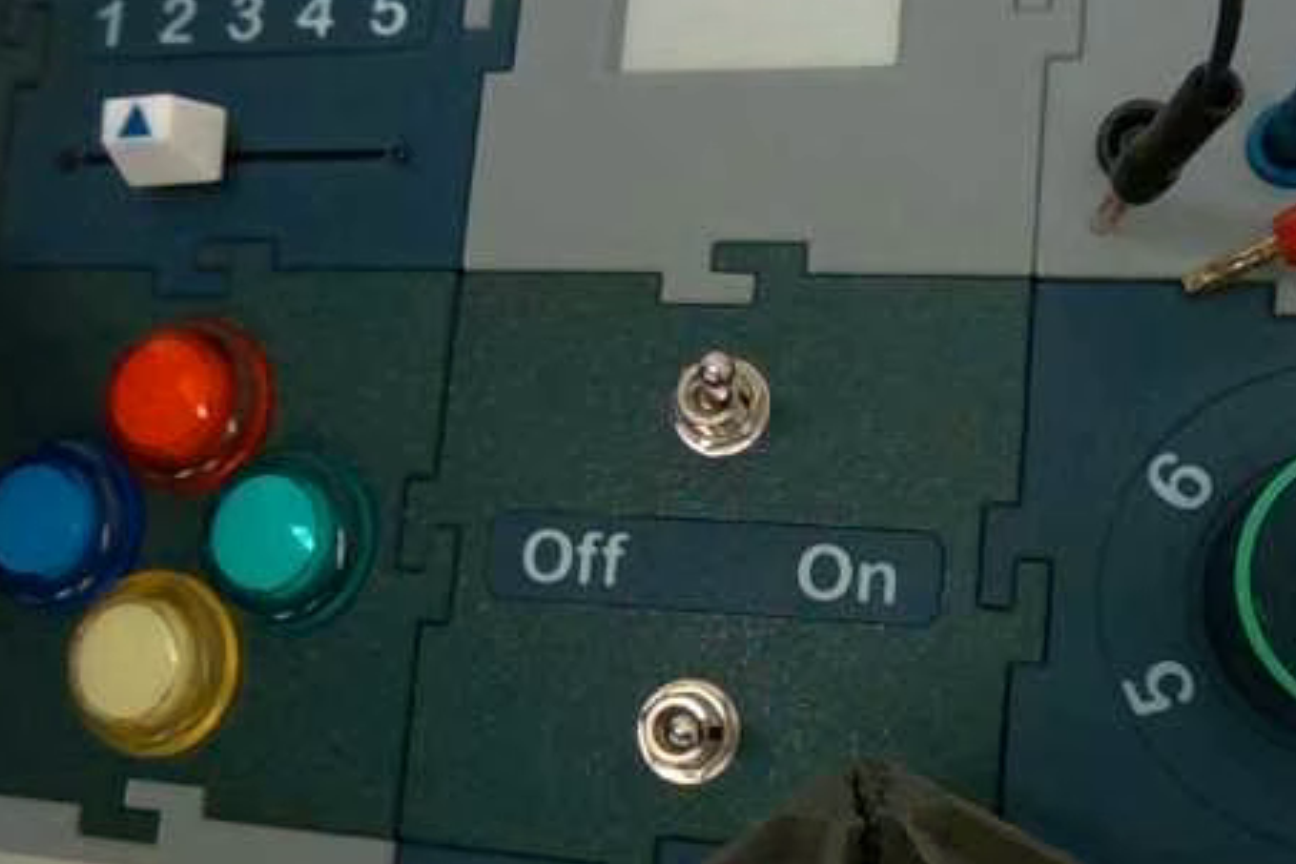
**Tap the white slider on its left side, camera view. Does the white slider end up closer or farther, relative to the bottom switch?**
Closer

**Which way, right or left, should the view swing so the shot moves off the white slider and onto the bottom switch?**
Right

**In top-left-origin pixel coordinates, is the y of the white slider minus the y of the bottom switch positive or negative?**
Negative

